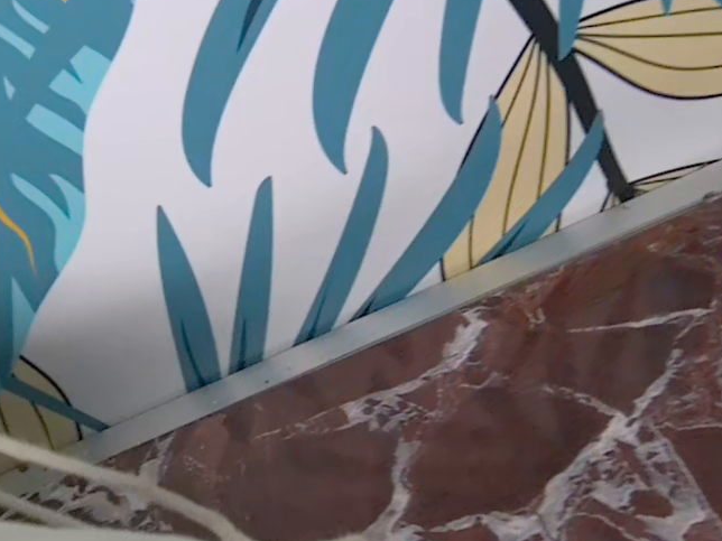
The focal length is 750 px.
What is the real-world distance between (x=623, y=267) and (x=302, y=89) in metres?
0.18

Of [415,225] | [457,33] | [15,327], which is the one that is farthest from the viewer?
[415,225]

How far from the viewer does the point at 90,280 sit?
14.14 inches

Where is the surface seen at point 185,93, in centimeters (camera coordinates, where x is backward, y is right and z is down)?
(-33.4, -8.1, -7.4)

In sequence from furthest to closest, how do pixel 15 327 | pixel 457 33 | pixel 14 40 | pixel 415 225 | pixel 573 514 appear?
pixel 415 225
pixel 457 33
pixel 15 327
pixel 573 514
pixel 14 40

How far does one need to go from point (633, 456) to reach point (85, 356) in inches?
10.25

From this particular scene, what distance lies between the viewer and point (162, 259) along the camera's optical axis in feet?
1.22

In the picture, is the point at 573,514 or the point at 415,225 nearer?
the point at 573,514

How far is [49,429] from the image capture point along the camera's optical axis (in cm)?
39.2

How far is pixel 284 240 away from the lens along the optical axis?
1.307ft

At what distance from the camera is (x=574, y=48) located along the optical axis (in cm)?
41.5

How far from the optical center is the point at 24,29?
0.950 ft

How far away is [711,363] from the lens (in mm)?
374

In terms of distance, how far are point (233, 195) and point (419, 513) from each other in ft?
0.54

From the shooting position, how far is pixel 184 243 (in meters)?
0.37

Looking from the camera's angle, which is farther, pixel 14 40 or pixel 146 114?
pixel 146 114

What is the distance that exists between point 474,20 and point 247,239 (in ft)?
0.47

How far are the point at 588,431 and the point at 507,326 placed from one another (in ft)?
0.22

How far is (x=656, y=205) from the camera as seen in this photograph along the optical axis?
0.47 meters

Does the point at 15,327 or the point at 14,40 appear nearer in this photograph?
the point at 14,40

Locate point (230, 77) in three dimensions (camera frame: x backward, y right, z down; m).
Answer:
(-0.341, -0.062, -0.080)

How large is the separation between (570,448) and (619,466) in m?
0.02

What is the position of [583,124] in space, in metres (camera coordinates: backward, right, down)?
(-0.444, 0.110, -0.070)
